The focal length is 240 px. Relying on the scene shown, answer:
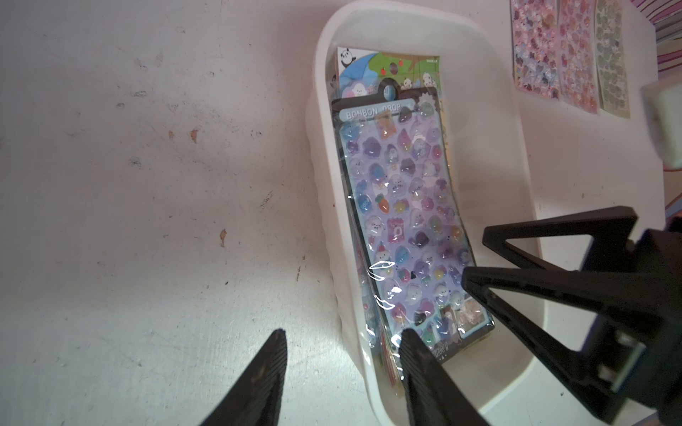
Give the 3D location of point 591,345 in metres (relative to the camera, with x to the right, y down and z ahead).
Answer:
(0.131, 0.067, 0.124)

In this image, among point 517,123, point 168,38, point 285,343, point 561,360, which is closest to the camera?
point 285,343

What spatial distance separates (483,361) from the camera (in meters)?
0.182

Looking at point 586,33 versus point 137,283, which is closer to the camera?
point 137,283

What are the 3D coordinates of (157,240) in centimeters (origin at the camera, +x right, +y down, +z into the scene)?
(-11.0, 1.7, 14.2)

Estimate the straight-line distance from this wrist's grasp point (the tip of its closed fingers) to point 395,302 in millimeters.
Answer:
89

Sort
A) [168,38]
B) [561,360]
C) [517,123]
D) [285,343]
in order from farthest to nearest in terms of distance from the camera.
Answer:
[517,123]
[168,38]
[561,360]
[285,343]

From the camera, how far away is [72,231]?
0.420 feet

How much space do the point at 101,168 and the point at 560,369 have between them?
27.4cm

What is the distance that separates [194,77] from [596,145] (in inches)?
20.93

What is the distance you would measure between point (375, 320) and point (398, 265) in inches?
1.61

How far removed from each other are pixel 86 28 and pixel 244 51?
8.3 centimetres

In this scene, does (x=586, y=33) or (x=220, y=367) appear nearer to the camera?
(x=220, y=367)

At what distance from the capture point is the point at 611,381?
0.116 metres

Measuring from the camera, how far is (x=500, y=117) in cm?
19.4

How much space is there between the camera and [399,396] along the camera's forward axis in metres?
0.164

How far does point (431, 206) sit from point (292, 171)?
108mm

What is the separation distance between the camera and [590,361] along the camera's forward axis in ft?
0.403

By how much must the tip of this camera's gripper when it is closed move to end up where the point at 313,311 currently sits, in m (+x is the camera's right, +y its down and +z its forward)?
(-0.020, 0.021, 0.082)

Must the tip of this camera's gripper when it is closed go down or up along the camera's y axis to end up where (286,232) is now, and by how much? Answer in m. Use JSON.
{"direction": "up", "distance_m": 0.035}

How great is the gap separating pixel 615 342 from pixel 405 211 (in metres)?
0.121

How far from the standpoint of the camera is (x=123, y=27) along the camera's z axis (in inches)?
5.56

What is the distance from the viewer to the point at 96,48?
13.6 centimetres

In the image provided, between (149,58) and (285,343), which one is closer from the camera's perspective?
(285,343)

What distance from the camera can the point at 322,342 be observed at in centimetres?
17.9

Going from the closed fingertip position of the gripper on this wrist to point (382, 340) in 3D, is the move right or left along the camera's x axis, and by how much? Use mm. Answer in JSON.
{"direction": "right", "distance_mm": 30}

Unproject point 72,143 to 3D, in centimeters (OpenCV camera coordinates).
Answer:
(-14.6, -3.4, 13.0)
